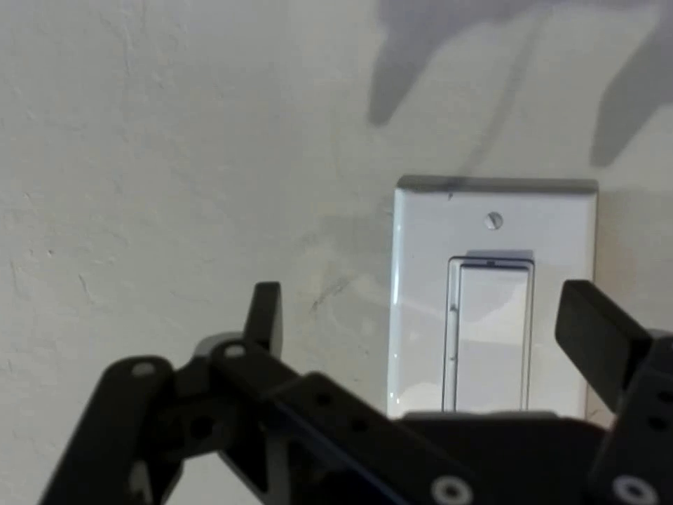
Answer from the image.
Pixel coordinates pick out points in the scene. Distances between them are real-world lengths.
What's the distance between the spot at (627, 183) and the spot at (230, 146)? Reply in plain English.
Somewhere around 163 mm.
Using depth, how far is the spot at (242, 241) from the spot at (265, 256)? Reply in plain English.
Looks like 12 mm.
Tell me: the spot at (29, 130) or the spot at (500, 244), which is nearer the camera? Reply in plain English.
Going with the spot at (500, 244).
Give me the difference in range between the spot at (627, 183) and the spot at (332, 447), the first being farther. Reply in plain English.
Close to 123 mm.
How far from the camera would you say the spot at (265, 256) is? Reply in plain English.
The depth is 226 mm.
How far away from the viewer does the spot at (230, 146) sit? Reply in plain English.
Roughly 225 mm from the viewpoint.
